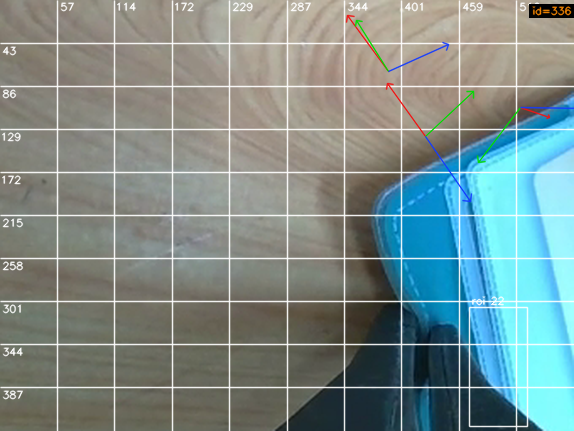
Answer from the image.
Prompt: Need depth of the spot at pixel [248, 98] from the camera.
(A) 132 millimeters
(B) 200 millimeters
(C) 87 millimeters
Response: A

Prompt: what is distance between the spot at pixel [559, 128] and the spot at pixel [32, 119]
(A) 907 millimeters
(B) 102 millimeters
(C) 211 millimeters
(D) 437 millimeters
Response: B

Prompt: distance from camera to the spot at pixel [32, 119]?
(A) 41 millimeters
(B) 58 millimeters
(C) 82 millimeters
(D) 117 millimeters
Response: D

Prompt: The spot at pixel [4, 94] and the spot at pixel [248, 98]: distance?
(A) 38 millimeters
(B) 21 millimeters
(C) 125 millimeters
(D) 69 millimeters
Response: A

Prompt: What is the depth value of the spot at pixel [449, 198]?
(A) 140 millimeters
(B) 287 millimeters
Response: A

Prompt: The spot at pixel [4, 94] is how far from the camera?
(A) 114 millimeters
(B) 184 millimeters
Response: A

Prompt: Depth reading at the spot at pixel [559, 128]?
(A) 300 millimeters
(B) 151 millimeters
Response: B

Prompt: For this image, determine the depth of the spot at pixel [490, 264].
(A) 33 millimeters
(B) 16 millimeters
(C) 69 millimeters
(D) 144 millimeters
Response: D

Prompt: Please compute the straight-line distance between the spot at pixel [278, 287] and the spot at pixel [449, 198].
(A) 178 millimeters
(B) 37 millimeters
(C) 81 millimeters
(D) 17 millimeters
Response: B

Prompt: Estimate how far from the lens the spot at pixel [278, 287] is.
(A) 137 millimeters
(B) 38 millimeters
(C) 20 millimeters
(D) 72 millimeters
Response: A

